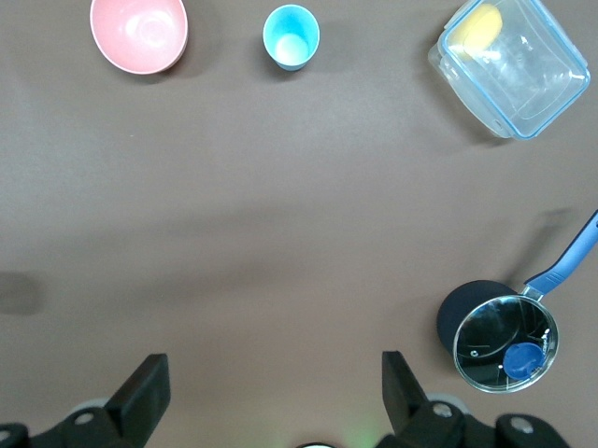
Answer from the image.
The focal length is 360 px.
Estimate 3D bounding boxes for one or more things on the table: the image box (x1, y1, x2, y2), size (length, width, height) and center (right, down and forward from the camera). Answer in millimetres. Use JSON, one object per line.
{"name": "blue cup", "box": [263, 5, 320, 71], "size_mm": [77, 77, 55], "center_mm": [-12, -273, 534]}

